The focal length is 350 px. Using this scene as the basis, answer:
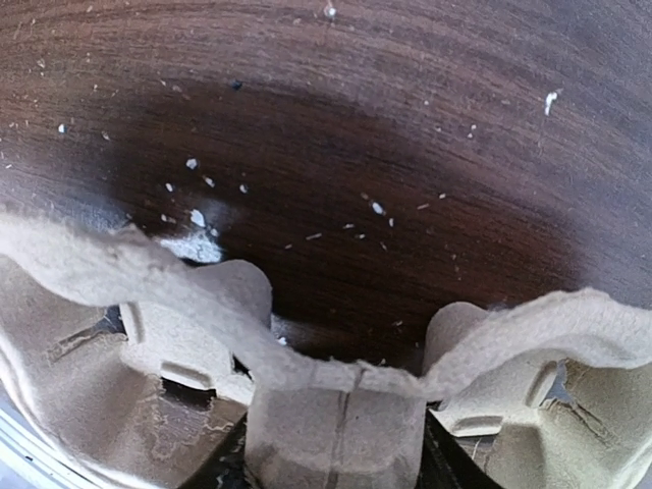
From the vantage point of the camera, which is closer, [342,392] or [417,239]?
[342,392]

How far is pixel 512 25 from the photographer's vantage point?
0.07m

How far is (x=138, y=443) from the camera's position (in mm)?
90

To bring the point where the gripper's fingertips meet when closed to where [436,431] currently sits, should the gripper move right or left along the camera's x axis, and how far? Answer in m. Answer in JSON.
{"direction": "right", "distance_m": 0.025}

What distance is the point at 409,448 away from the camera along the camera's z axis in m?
0.06

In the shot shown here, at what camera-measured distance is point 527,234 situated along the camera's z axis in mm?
85

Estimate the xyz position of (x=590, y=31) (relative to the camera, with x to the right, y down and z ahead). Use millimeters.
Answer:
(73, -59, 65)

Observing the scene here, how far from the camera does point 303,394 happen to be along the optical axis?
6.6 cm

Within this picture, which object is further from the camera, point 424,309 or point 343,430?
point 424,309

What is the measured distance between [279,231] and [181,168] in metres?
0.03

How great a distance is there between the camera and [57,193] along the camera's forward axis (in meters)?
0.09

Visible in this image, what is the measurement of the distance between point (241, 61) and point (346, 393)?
8.2 centimetres

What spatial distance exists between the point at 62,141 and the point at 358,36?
9.9 cm

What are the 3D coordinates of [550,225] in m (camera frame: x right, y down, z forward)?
(0.062, -0.005, 0.084)

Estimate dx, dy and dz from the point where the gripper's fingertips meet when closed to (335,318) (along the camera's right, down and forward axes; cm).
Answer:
(0.0, -3.3, 0.6)

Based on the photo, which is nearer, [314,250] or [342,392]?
[342,392]

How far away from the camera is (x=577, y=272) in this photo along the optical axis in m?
0.09

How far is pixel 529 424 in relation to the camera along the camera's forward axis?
4.02 inches

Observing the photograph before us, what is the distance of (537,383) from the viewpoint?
96mm

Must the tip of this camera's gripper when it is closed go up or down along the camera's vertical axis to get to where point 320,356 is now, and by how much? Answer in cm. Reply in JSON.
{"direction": "up", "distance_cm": 2.0}

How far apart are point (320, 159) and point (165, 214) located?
0.05 meters

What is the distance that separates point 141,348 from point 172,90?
0.08 meters

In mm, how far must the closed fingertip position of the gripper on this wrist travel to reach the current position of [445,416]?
34

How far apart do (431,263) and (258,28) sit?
0.252 ft

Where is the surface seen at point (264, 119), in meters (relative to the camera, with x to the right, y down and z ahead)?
(-0.017, -0.031, 0.083)
